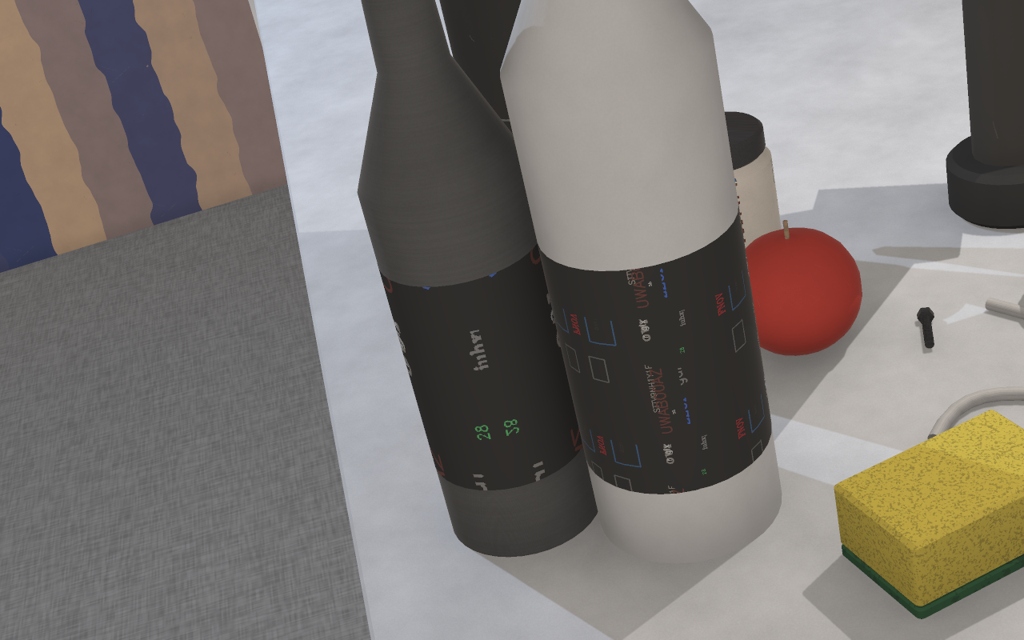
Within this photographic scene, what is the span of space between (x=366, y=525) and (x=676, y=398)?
202 mm

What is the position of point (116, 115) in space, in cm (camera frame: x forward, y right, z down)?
(341.6, -88.0, -45.5)

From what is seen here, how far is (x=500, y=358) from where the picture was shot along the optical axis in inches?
26.69

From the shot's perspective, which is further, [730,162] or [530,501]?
[530,501]

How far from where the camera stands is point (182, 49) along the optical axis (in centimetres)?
339.3

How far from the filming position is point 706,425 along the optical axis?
0.667 metres

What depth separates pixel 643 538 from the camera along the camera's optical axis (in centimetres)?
70.3

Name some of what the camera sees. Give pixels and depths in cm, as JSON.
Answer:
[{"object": "bolt", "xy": [926, 322], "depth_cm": 82.2}]

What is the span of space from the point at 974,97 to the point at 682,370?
1.114 ft

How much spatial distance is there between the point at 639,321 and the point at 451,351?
0.292 ft

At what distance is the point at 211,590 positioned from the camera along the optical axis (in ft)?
7.547

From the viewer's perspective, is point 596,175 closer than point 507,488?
Yes

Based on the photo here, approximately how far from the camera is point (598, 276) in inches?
24.91

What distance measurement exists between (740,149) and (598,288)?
0.820ft

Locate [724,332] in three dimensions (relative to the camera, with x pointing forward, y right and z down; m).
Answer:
(0.653, 0.090, 0.005)

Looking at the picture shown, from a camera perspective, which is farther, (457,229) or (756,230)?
(756,230)

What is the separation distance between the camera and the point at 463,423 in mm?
697

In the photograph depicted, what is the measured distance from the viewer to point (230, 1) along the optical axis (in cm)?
337.7
